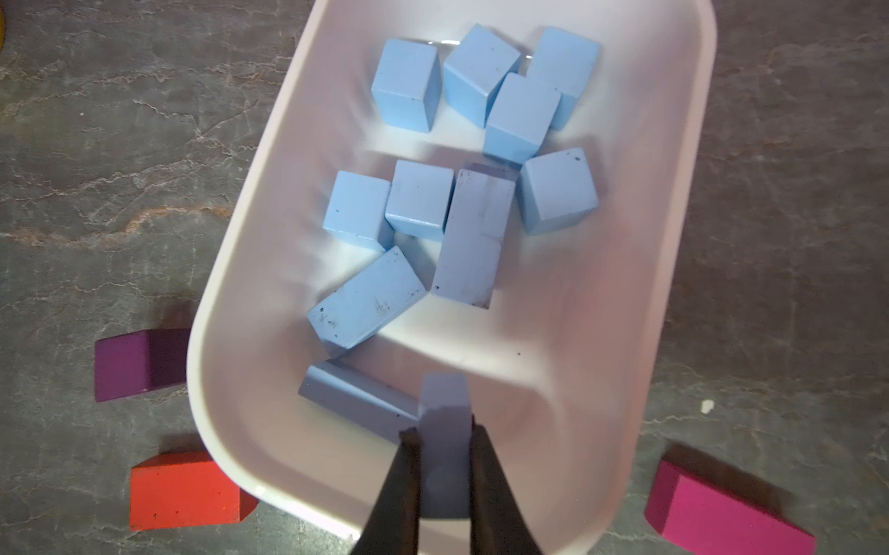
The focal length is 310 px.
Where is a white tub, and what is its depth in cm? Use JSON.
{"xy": [554, 355], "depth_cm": 16.8}
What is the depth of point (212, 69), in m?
0.214
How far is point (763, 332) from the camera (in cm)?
16.5
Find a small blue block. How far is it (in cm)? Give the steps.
Pixel: (526, 102)
Endpoints: (491, 108), (546, 130)
Size in the image = √((546 - 491)² + (130 - 108)²) = 59 px
True size ≈ 2.9 cm
Depth = focal length × true size / size in the image = 310 × 2.9 / 59 = 15.2 cm
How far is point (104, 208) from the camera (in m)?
0.205
